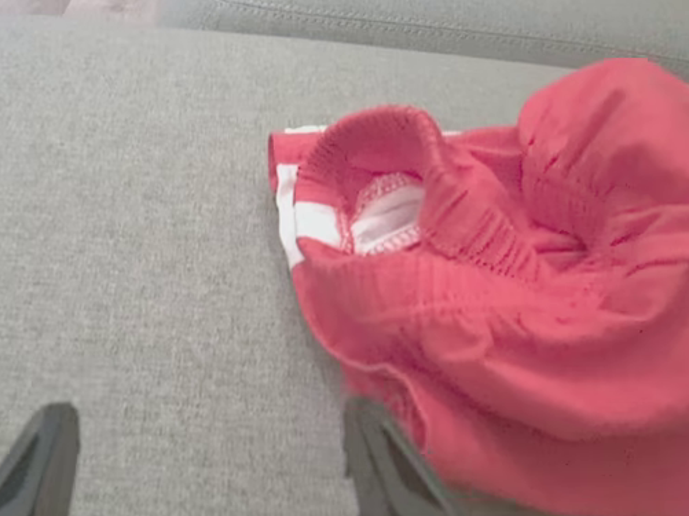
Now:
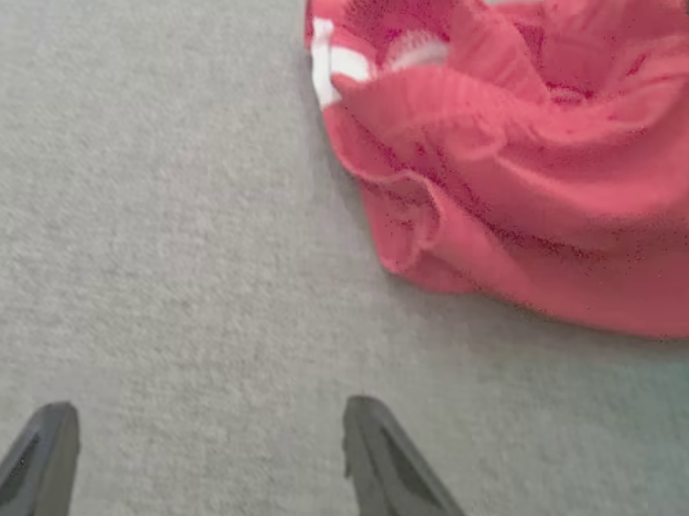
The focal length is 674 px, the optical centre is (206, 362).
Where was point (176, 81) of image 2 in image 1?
[136, 241]
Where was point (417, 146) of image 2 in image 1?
[393, 338]
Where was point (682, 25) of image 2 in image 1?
[679, 189]
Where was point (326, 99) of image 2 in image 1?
[294, 258]
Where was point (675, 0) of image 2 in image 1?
[669, 162]
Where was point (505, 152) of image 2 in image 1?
[491, 352]
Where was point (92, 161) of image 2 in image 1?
[47, 353]
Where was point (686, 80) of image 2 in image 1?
out of view
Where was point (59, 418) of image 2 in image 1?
on the gripper
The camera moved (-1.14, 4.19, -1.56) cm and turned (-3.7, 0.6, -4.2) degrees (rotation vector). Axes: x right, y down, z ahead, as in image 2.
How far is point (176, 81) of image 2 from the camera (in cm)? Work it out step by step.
Match in image 1: (136, 241)
Lens distortion: small
With the camera's turn undone = (136, 241) rotated by (3.7, -0.6, 4.2) degrees = (139, 190)
Shift in y = 190 - 81 = 109 px
Pixels from centre = 190 - 362 = -172 px
Depth = (focal length * move down - pixels from centre * move ahead) / shift = (674 * 4.19 - (-172) * (-1.56)) / 109 = (2824.06 - 268.32) / 109 = 2555.74 / 109 = 23.4 cm
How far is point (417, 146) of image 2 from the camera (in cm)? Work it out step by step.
Match in image 1: (393, 338)
Lens distortion: small
With the camera's turn undone = (393, 338) rotated by (3.7, -0.6, 4.2) degrees = (389, 308)
Shift in y = 308 - 146 = 162 px
Pixels from centre = 308 - 362 = -54 px
Depth = (focal length * move down - pixels from centre * move ahead) / shift = (674 * 4.19 - (-54) * (-1.56)) / 162 = (2824.06 - 84.24) / 162 = 2739.82 / 162 = 16.9 cm
